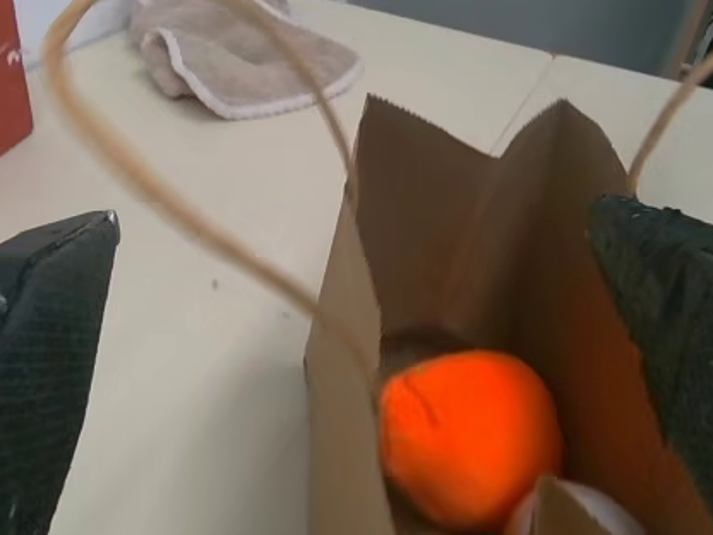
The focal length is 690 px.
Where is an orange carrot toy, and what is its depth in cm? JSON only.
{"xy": [468, 419], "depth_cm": 24.3}
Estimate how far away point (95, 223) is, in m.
0.094
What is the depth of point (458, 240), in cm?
28.2
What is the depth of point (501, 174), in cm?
25.8
